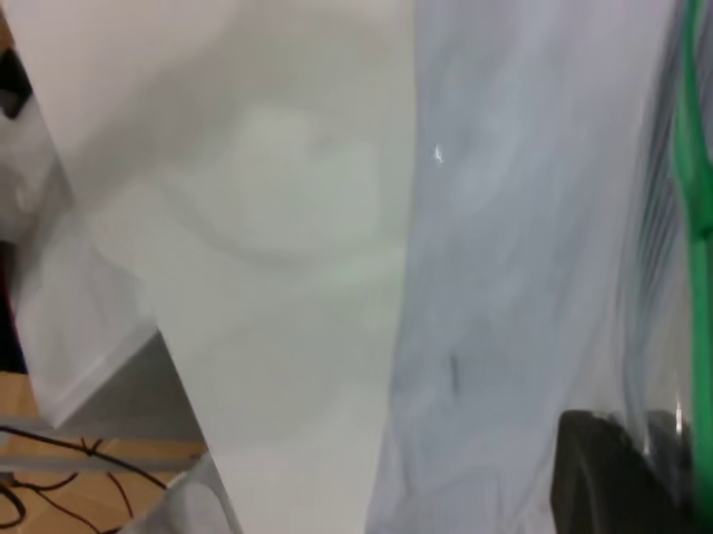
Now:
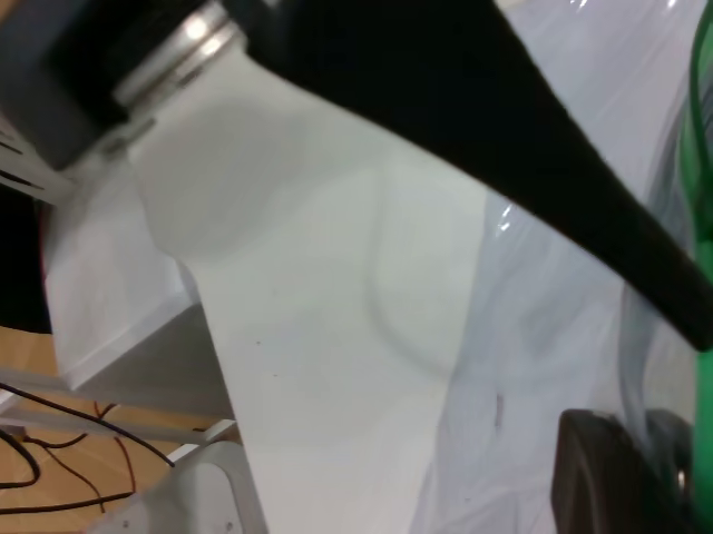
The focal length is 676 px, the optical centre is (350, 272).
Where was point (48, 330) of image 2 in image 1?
[24, 371]
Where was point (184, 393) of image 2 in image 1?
[171, 418]
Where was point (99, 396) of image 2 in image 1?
[85, 432]
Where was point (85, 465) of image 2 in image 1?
[82, 506]
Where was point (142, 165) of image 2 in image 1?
[82, 181]
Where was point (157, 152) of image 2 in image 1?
[97, 166]
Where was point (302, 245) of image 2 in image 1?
[248, 238]
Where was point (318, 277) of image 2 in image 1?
[266, 268]
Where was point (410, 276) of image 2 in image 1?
[357, 253]
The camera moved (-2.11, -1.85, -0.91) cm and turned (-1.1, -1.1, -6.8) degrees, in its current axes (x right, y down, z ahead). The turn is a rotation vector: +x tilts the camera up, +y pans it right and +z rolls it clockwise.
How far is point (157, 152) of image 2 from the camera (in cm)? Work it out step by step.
Same point in image 1: (97, 166)
Lens distortion: small
With the camera's turn undone = (97, 166) rotated by (1.1, 1.1, 6.8) degrees = (126, 125)
Parallax in x = 126 - 157 = -31 px
Pixels from centre = 126 - 350 = -224 px
Depth = (focal length * move right - pixels from centre * move ahead) / parallax = (676 * (-2.11) - (-224) * (-0.91)) / (-31) = (-1426.36 - 203.84) / (-31) = -1630.2 / (-31) = 52.6 cm
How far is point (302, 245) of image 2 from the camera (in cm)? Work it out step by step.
Same point in image 1: (248, 238)
Lens distortion: small
With the camera's turn undone = (248, 238) rotated by (1.1, 1.1, 6.8) degrees = (267, 214)
Parallax in x = 267 - 302 = -35 px
Pixels from centre = 267 - 350 = -83 px
Depth = (focal length * move right - pixels from centre * move ahead) / parallax = (676 * (-2.11) - (-83) * (-0.91)) / (-35) = (-1426.36 - 75.53) / (-35) = -1501.89 / (-35) = 42.9 cm
